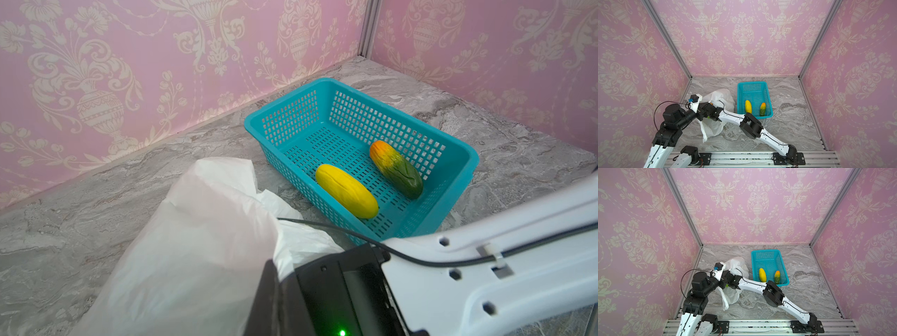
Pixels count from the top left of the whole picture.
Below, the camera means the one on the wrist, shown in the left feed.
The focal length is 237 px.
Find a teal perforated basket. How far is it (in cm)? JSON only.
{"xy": [324, 82], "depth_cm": 57.8}
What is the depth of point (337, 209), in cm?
33.3
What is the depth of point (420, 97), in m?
0.697
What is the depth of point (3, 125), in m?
0.432
